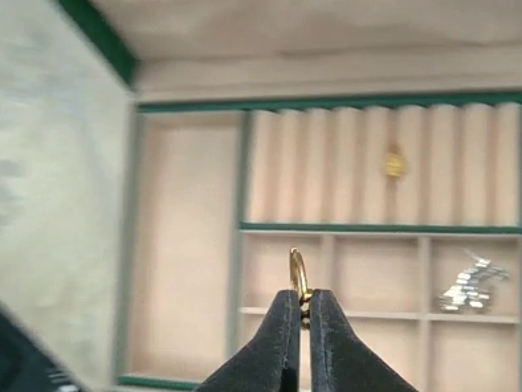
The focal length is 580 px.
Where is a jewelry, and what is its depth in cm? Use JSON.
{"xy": [467, 295], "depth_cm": 28.9}
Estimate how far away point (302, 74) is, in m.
0.305
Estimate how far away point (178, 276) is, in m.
0.329
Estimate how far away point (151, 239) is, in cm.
33.4
